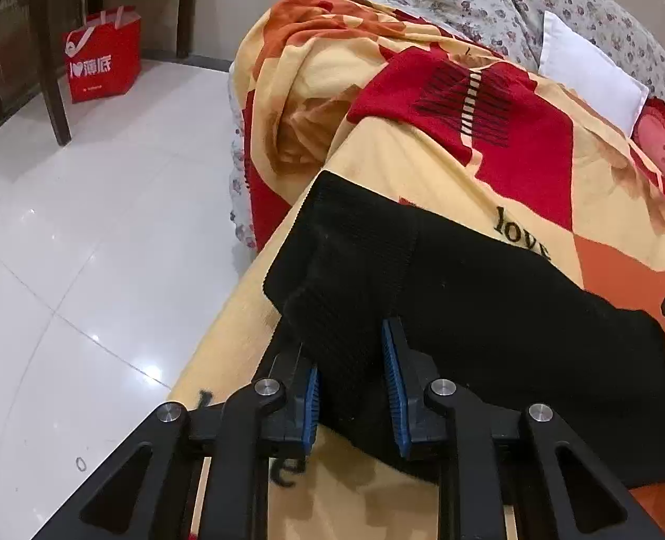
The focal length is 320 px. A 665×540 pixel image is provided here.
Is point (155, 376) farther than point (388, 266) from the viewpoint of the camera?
Yes

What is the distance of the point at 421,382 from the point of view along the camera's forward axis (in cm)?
8.3

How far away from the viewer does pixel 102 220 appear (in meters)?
0.747

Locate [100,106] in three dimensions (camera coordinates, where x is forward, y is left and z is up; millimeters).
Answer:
(979, 1001, 663)

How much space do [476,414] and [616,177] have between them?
1.231 ft

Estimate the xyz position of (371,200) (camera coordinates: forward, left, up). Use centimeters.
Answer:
(14.5, -1.8, 3.2)

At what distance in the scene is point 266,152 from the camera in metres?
0.394

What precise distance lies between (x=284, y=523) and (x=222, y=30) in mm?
1678

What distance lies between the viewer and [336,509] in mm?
113

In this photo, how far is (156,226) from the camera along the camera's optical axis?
2.565ft

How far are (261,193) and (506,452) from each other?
1.440ft

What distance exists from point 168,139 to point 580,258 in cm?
115.7

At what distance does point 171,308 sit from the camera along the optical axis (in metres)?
0.684

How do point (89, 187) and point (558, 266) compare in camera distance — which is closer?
point (558, 266)

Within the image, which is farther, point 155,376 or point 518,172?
point 155,376

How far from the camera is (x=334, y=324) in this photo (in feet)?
0.358

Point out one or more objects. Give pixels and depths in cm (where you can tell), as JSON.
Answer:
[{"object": "red shopping bag", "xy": [102, 54]}, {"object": "white tiled floor", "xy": [68, 248]}, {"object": "white pillow", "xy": [588, 70], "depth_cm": 52.1}]

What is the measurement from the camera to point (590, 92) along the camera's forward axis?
533 mm
